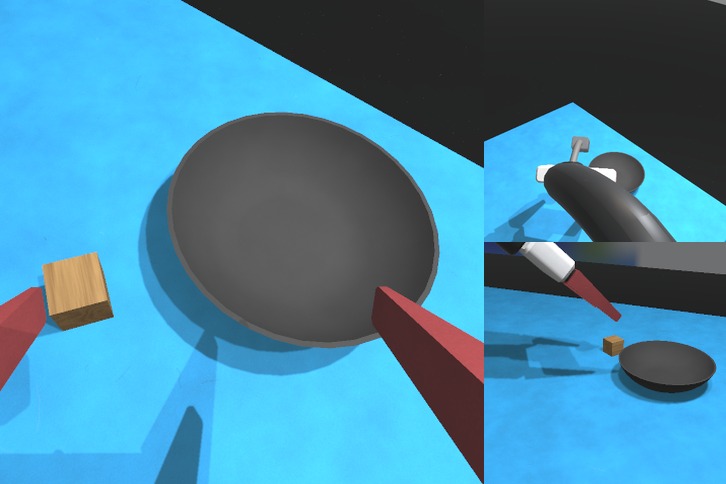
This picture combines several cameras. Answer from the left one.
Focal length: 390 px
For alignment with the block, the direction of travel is left.
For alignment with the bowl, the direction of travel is right.
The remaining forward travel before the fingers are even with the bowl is 15 cm.
